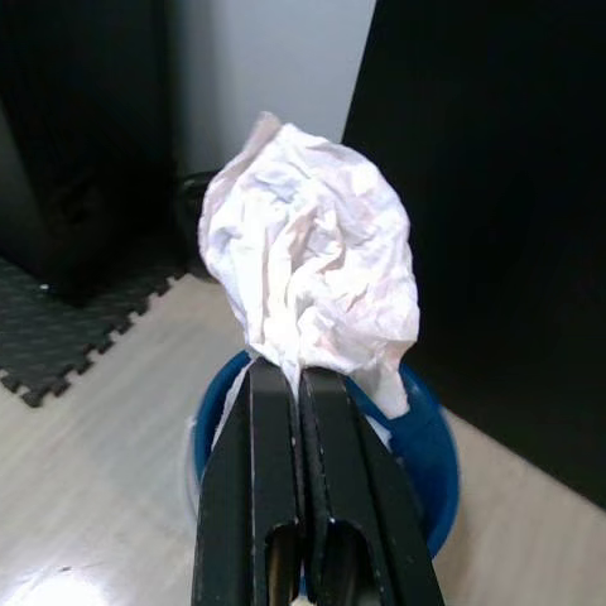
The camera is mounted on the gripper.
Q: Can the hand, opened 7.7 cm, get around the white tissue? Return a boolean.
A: True
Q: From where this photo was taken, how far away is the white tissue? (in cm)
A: 12.3
